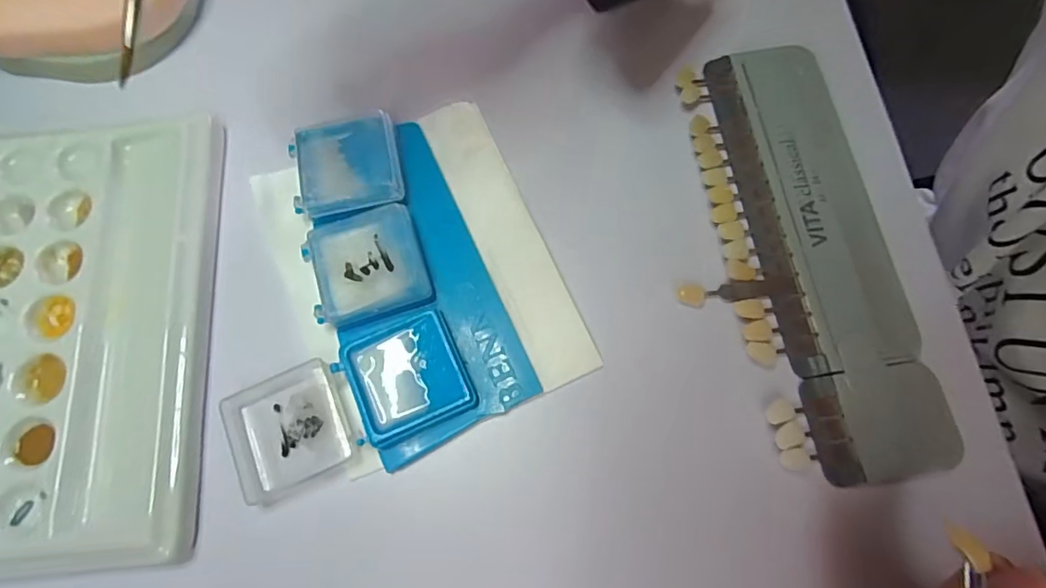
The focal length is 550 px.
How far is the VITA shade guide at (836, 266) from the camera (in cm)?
22.7
